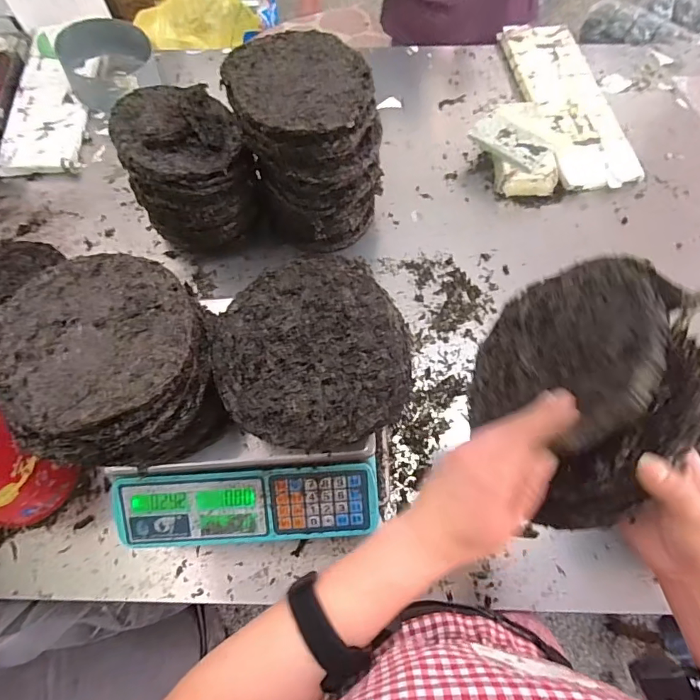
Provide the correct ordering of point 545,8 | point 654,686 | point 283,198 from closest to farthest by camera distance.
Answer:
point 654,686
point 283,198
point 545,8

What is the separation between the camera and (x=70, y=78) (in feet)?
3.054

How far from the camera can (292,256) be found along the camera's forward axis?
2.725 feet

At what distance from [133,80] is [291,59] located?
0.462 metres

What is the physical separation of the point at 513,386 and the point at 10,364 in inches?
18.88

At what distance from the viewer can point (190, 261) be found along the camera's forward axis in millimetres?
837

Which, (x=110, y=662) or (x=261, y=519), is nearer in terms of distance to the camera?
(x=261, y=519)

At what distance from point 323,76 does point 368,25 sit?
80.3cm

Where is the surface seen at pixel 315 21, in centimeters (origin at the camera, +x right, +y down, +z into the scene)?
(-9.5, -91.2, 124.9)

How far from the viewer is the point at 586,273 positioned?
38.1cm

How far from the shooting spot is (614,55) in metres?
1.036

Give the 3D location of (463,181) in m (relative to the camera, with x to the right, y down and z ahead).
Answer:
(0.226, -0.335, 0.895)

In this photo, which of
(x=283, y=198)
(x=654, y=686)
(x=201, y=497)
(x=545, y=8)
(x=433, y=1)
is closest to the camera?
(x=654, y=686)

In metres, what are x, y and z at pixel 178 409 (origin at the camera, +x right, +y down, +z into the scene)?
(-0.171, 0.060, 0.448)

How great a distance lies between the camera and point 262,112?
599 mm

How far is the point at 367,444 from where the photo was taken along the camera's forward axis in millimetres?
544

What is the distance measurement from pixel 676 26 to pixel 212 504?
2441mm

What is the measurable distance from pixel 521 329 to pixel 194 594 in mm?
553

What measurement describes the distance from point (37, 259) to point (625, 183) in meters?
1.064

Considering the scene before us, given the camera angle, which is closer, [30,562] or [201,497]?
[201,497]

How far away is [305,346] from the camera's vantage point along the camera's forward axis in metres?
0.469

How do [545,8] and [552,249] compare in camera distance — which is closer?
[552,249]

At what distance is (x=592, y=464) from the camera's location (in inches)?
13.26
